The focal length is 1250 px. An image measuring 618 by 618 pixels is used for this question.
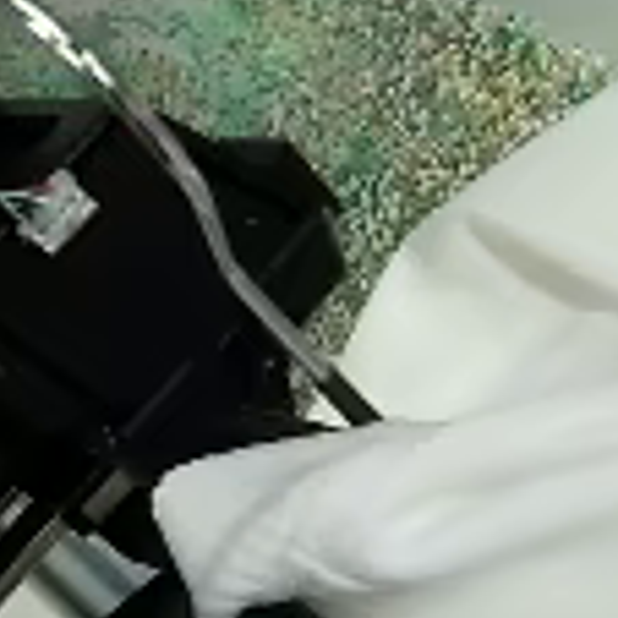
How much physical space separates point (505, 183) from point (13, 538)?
230 mm

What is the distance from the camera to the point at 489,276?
1.428ft

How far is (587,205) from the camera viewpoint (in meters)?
0.42

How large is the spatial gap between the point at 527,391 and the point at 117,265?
0.754 feet

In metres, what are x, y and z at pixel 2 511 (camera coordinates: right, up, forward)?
(-0.066, -0.043, 0.262)

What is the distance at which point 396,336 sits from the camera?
440mm

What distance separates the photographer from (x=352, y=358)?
442 mm

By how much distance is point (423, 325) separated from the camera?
438 mm

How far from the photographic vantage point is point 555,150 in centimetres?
42.4

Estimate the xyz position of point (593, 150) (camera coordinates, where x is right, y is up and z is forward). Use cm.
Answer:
(9.0, 5.0, 41.9)

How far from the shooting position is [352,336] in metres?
0.45

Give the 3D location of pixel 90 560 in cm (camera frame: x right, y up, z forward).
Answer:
(-8.9, -10.2, 50.1)

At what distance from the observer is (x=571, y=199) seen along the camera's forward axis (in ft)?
1.38

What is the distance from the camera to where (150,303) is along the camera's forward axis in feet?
0.72
